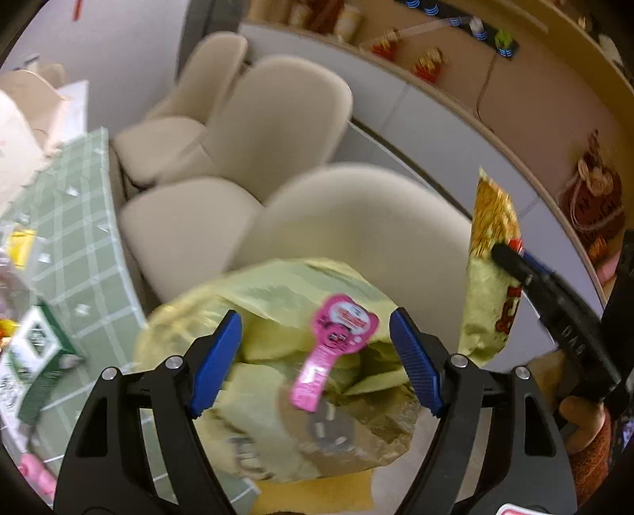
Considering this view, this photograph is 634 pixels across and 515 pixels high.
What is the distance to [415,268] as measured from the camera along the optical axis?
253 millimetres

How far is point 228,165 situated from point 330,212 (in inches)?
25.62

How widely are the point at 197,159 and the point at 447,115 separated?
762 mm

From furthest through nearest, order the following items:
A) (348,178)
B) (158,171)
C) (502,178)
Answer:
(158,171), (502,178), (348,178)

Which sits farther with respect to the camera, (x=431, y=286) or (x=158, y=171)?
(x=158, y=171)

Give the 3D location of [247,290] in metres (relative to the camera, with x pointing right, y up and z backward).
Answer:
(-0.054, -0.031, -0.192)

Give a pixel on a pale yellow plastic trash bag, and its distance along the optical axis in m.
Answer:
(285, 380), 0.153 m

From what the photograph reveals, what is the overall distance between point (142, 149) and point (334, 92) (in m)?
0.79

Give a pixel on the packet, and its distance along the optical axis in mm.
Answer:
[489,277], 147 mm

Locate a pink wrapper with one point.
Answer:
(337, 345)

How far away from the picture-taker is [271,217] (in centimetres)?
24.3

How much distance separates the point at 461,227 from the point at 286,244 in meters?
0.20

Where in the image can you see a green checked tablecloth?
[75, 222]

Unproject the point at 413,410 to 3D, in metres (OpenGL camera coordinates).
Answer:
(0.088, -0.140, -0.171)

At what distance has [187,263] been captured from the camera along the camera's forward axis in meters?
0.57

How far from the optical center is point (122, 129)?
1241mm

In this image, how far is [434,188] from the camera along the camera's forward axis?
565 mm

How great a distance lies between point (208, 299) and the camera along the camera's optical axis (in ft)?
0.63

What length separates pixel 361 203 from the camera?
234 mm

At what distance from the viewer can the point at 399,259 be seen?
0.25m

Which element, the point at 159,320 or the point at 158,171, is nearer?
the point at 159,320
